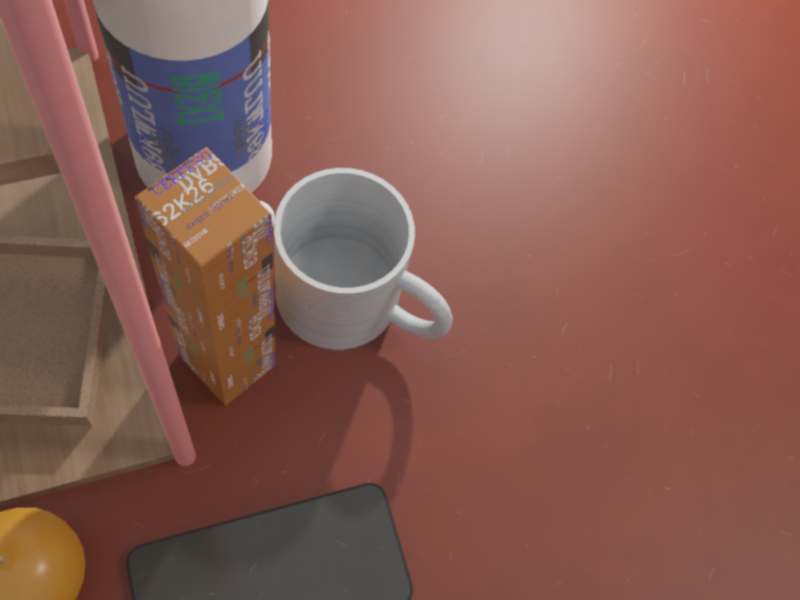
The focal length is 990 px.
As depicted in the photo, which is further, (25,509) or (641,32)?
(641,32)

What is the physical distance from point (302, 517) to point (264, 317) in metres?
0.12

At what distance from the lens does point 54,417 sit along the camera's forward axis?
0.54 meters

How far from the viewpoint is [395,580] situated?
0.54 meters

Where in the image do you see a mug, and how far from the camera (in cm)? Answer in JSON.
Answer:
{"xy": [348, 251], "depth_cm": 62.5}

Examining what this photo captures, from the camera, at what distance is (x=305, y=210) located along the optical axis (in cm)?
57.8

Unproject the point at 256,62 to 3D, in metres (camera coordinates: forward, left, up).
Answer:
(0.526, 0.076, 0.126)

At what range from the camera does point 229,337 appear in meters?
0.50

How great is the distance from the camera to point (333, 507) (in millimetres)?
556

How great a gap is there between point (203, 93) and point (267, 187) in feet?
0.43

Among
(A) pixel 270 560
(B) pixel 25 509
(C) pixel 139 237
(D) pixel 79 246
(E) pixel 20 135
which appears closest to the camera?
(E) pixel 20 135

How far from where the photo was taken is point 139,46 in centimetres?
48.3

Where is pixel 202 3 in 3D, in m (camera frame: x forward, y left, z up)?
(0.455, 0.091, 0.136)

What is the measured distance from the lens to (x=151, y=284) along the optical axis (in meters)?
0.61

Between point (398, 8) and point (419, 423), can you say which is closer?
point (419, 423)

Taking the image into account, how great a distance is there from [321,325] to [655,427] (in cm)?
21.3

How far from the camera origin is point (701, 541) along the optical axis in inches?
22.80

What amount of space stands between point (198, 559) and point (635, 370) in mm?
285
